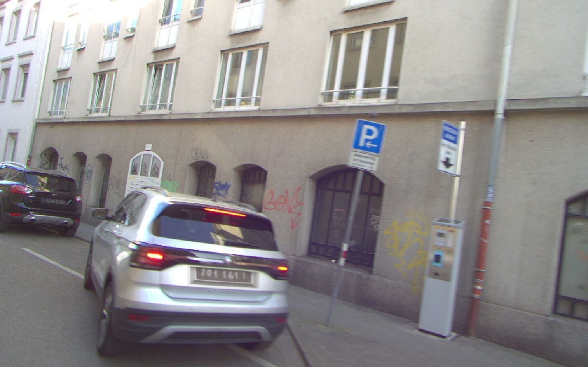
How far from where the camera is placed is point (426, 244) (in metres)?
6.35

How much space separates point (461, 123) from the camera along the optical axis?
629 cm

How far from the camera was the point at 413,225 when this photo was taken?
6.54 m

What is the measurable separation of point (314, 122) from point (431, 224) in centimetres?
318

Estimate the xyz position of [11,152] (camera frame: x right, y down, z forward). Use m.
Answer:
(-13.32, -1.40, 18.46)

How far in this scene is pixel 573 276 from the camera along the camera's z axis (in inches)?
209

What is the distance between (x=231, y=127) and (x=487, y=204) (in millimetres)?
6106

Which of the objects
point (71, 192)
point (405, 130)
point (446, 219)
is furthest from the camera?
point (71, 192)

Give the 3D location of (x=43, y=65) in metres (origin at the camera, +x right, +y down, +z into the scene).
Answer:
(-10.79, -4.87, 17.00)

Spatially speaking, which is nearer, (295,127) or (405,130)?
(405,130)

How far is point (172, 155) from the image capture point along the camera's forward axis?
10.9 m

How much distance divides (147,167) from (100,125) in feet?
10.8

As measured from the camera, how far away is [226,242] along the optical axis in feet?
11.6

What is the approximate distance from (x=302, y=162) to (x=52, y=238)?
6895 mm

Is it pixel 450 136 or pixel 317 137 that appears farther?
pixel 317 137

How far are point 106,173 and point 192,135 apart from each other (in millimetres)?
5172

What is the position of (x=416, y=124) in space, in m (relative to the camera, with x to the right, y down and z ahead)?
(2.16, -1.00, 6.77)

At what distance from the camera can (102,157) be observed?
13.5m

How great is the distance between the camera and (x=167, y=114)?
11.2 meters

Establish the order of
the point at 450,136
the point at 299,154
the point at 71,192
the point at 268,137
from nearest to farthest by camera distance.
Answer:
the point at 450,136, the point at 299,154, the point at 268,137, the point at 71,192

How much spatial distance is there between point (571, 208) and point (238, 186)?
676 cm

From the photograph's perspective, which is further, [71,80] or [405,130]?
[71,80]

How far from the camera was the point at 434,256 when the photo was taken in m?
5.66
